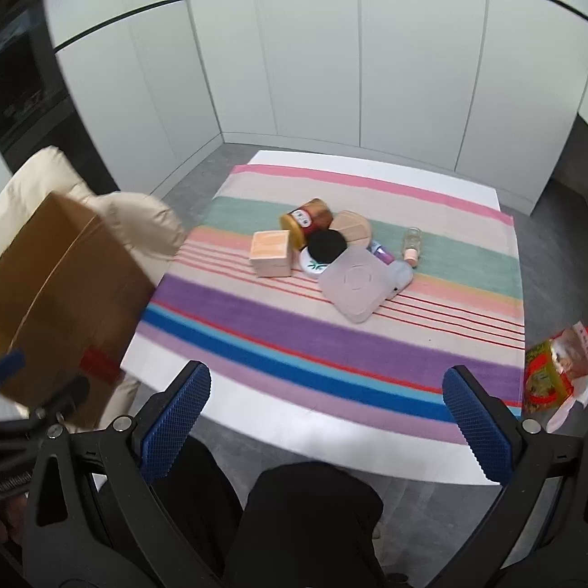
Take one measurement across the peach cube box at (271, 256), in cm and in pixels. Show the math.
Real size ≈ 6.5 cm
Edge pixels: (271, 230), (271, 277)
Size in the image = 277 - 230 = 47 px
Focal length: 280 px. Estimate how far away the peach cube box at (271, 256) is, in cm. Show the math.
Depth = focal length · real size / size in the image = 280 · 6.5 / 47 = 38.7 cm
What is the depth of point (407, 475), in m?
0.248
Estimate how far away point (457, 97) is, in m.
0.820
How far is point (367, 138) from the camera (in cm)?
117.7
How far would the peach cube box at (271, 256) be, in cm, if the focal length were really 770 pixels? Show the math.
Depth = focal length · real size / size in the image = 770 · 6.5 / 47 = 106.5 cm
